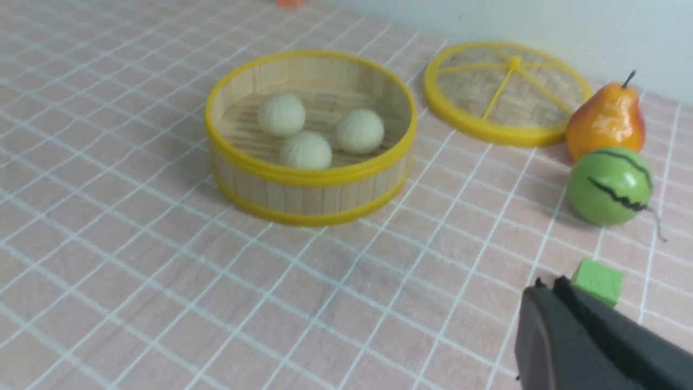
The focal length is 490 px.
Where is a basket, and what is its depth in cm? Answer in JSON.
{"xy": [340, 83], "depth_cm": 60.4}
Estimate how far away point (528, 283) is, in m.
0.450
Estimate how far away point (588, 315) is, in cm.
9.5
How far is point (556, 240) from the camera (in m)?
0.489
